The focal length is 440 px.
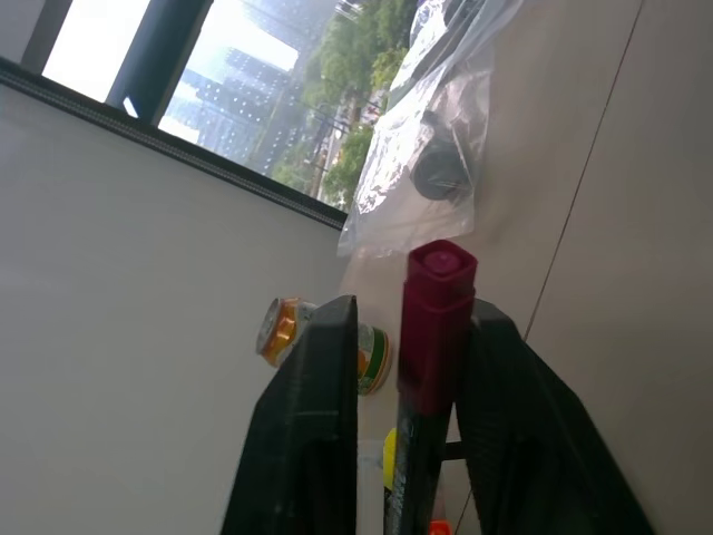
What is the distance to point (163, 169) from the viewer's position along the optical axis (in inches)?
26.54

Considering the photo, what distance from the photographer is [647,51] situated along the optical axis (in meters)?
0.242

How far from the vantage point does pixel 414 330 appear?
0.260 feet

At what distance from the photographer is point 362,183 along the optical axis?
569 mm

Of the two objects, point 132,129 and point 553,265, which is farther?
point 132,129

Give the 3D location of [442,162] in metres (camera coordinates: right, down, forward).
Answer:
(0.071, -0.093, 0.371)

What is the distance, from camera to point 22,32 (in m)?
0.576

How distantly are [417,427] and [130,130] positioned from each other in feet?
2.309

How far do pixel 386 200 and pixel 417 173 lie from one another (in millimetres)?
68

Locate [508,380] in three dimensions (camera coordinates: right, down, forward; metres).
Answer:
(0.023, 0.016, 0.067)

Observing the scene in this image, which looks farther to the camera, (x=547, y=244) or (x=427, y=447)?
(x=547, y=244)

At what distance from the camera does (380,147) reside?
1.723 ft

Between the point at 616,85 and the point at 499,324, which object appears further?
the point at 616,85

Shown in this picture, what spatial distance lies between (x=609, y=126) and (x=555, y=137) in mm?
44

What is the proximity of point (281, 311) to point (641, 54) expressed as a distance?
11.54 inches

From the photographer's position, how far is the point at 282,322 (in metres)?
0.356

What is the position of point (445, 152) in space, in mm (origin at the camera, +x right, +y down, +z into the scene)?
(72, -101, 368)

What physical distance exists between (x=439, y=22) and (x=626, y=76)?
27.1 centimetres

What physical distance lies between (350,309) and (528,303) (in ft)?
0.635

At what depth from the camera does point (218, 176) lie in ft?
2.335

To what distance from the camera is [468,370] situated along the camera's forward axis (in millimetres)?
79

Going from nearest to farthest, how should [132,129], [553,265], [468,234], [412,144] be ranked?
[553,265] < [468,234] < [412,144] < [132,129]

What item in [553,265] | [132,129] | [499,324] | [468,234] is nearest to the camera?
[499,324]
